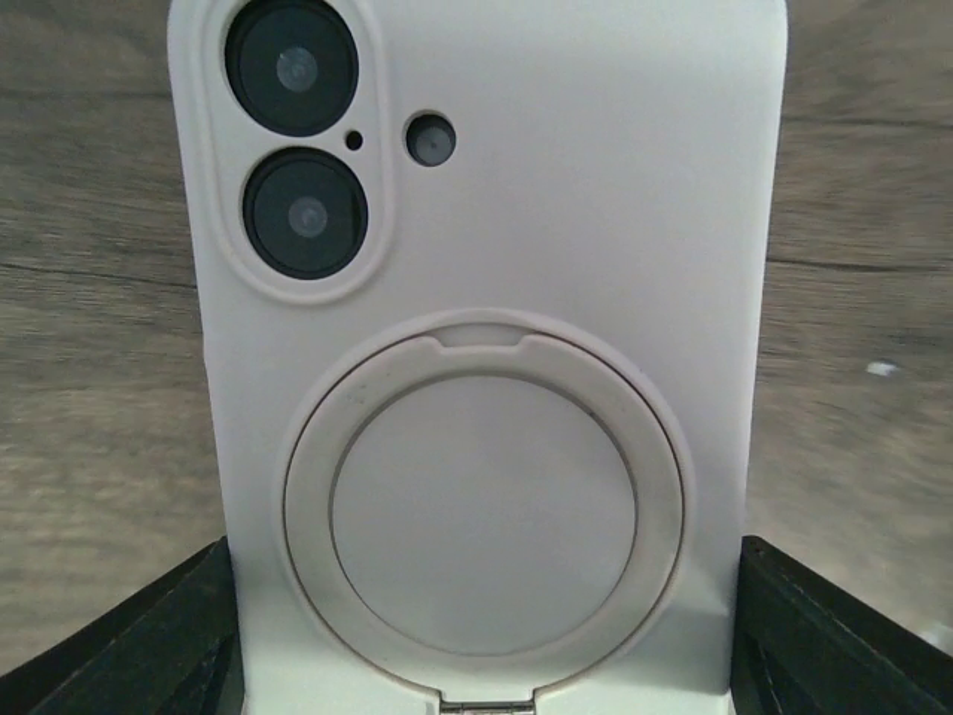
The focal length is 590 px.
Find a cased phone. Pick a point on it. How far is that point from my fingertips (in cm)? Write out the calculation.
Where the fingertips would meet: pixel (486, 575), depth ≈ 9.5 cm
Cased phone: pixel (478, 216), depth ≈ 7.0 cm
Ahead = object depth - fingertip depth = 7.0 - 9.5 = -2.5 cm
Right of the fingertips ≈ -0.1 cm
Down from the fingertips ≈ -5.2 cm
Straight-line distance = √(ahead² + right² + down²) = √((-2.5)² + (-0.1)² + (-5.2)²) = 5.8 cm
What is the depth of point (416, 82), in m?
0.067
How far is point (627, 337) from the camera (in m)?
0.073
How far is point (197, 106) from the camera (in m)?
0.070
